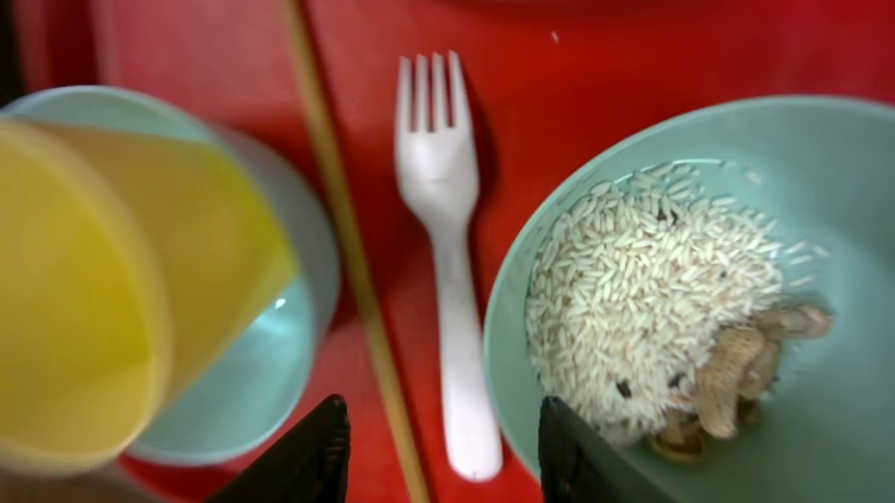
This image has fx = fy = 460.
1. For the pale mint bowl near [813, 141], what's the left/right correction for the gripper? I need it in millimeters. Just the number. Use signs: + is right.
81
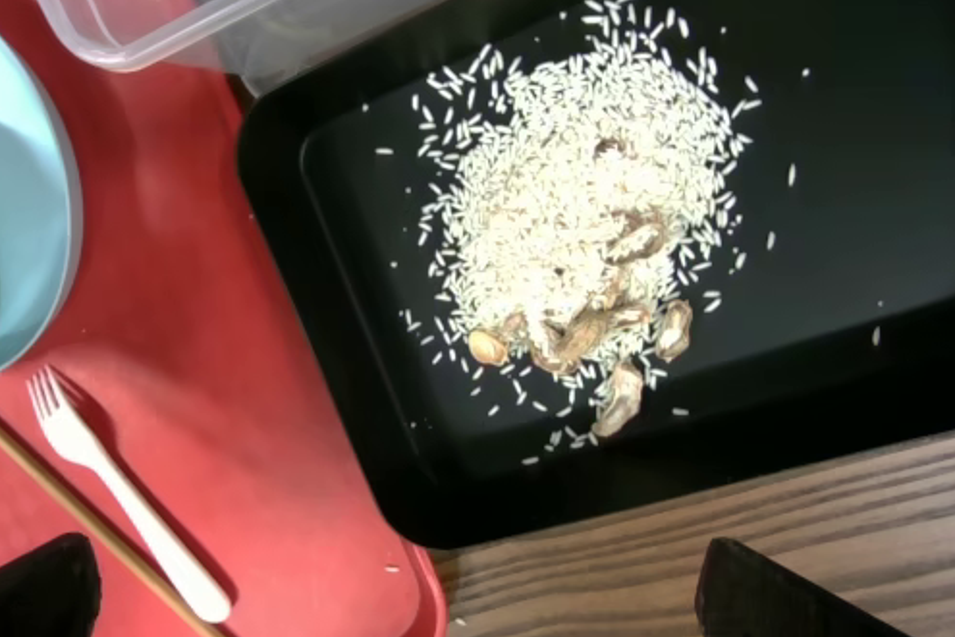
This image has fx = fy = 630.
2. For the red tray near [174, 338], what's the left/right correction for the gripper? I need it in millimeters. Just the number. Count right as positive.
-107
